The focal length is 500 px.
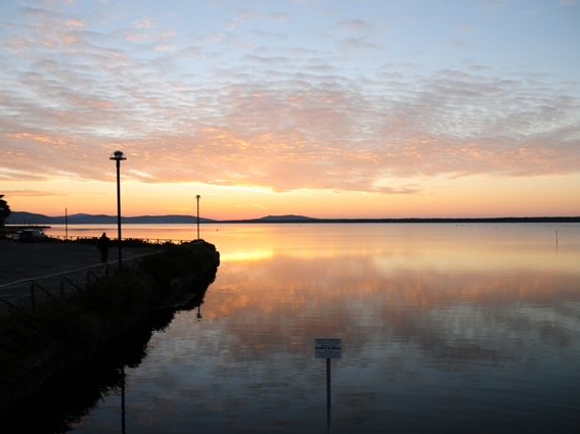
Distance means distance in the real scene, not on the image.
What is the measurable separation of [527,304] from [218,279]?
81.8 ft

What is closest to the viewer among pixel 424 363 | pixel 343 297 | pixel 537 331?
pixel 424 363

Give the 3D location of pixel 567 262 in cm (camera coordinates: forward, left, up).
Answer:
(5500, -3007, -501)

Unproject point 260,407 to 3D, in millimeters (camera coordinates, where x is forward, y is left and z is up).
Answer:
(13090, 774, -4990)

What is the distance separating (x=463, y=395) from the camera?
14.0 metres

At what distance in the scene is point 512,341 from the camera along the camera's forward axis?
2025cm

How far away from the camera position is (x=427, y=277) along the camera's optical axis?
1689 inches

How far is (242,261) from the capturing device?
63977 millimetres

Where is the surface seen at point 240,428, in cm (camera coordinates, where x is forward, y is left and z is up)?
(1179, 115, -498)

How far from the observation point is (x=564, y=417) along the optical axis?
12668 millimetres

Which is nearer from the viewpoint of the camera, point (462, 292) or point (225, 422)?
point (225, 422)

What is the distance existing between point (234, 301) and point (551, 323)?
57.6 feet

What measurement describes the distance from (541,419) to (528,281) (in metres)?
29.5

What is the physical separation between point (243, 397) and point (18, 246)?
52220 mm

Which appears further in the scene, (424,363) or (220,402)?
(424,363)

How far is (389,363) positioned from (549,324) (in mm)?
10797

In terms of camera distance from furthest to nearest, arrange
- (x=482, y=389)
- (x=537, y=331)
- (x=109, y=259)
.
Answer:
(x=109, y=259) > (x=537, y=331) > (x=482, y=389)

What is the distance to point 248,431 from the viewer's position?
11626 millimetres

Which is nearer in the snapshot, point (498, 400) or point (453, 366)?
point (498, 400)

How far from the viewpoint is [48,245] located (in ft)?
198

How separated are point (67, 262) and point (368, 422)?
3015 centimetres

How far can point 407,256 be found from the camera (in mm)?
66808

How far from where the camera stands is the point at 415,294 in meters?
33.2
